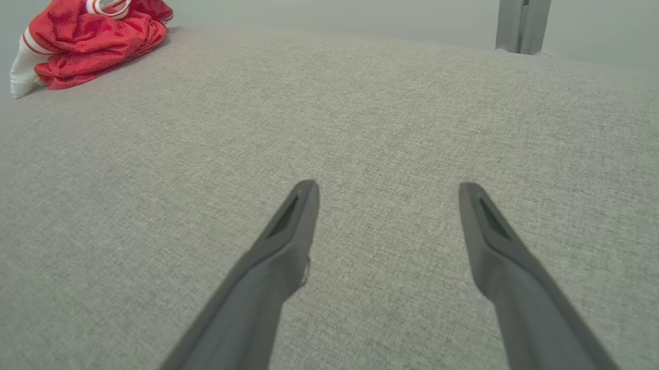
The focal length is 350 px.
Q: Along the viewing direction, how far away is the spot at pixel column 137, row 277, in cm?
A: 19.8 cm
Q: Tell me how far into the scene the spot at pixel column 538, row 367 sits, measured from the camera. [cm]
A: 5.9 cm
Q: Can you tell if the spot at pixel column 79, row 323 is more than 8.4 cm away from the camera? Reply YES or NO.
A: YES
